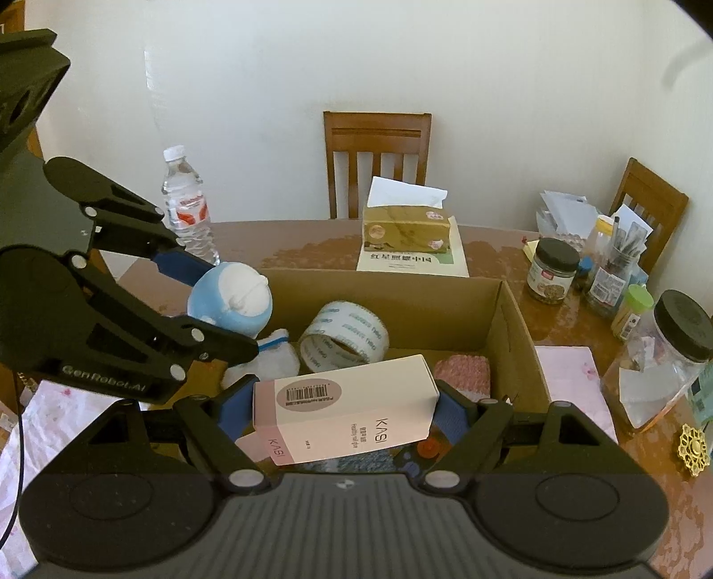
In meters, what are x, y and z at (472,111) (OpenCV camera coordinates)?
(0.458, -0.698, 0.981)

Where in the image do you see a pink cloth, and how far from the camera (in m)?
[571, 379], 0.328 m

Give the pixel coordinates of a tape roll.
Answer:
[343,341]

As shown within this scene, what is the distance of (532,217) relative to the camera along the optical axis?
1.195m

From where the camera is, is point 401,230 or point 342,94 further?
point 342,94

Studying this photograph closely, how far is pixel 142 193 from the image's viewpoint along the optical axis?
1.338 m

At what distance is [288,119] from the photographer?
1.093 m

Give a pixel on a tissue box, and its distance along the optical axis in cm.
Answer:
[406,227], 47.7 cm

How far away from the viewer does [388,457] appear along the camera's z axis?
9.91 inches

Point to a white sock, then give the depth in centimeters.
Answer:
[274, 356], 33.0 centimeters

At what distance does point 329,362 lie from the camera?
363 mm

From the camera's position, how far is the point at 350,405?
0.122 meters

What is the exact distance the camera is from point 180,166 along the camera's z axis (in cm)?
40.3

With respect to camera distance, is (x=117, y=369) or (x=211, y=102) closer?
(x=117, y=369)

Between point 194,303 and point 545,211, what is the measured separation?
3.901 feet

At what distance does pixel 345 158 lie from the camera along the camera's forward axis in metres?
1.146

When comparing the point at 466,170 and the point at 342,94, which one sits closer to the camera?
the point at 342,94

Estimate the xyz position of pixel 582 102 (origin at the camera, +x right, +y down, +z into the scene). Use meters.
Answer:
(0.908, -0.775, 0.840)

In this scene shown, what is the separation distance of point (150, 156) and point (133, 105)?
273 millimetres

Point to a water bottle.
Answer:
[187, 209]

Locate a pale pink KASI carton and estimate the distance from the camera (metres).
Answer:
(352, 412), 0.119 metres

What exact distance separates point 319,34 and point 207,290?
3.836 ft

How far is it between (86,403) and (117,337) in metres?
0.352
